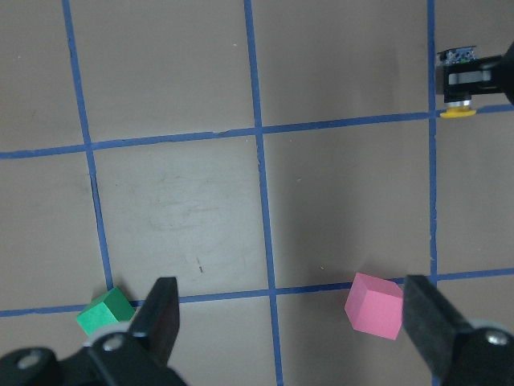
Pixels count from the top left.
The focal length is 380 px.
From the wrist camera's point of view, how high or low is the pink cube seen at (375, 299) relative to the gripper's aim? Roughly is fine. Don't use digits.
Answer:
Down by one hundred sixty-eight millimetres.
How far laterally do the gripper fingers have to travel to be aligned with the pink cube seen at (375, 299)? Roughly is fine. Don't use digits.
Answer:
Right by one hundred twenty-eight millimetres.
Distance and direction, both horizontal and vertical, from the gripper's aim to the green cube seen at (111, 307)? Roughly is fine. Don't use digits.
Answer:
Left by two hundred twenty-nine millimetres; down by one hundred ninety-three millimetres.
